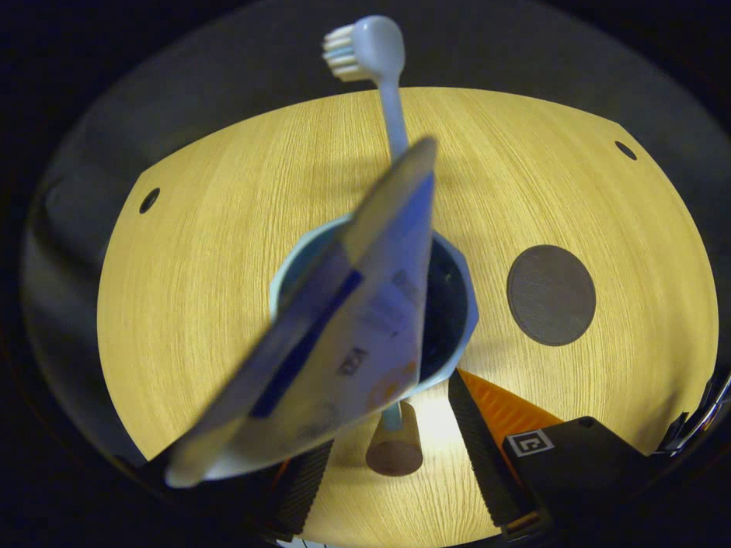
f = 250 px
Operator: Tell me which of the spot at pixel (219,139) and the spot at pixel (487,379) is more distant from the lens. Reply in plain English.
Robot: The more distant is the spot at pixel (219,139).
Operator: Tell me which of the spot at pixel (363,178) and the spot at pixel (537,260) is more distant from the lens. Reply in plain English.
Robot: The more distant is the spot at pixel (363,178).
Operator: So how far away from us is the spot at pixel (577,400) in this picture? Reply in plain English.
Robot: The depth is 13.4 centimeters.
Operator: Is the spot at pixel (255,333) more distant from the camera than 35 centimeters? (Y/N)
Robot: N
